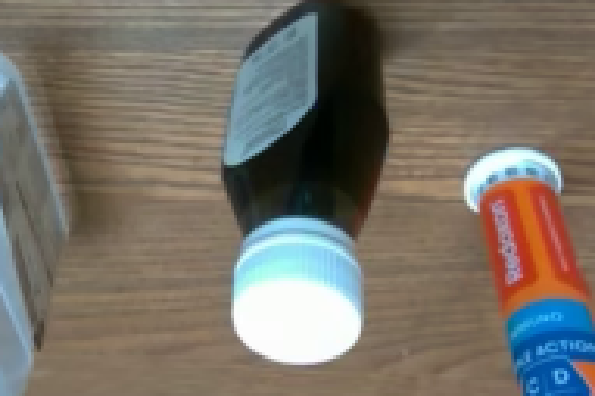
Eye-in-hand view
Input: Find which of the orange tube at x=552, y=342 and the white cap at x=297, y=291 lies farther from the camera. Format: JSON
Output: {"answer": "orange tube"}
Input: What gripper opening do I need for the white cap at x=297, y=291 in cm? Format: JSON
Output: {"answer_cm": 2.8}
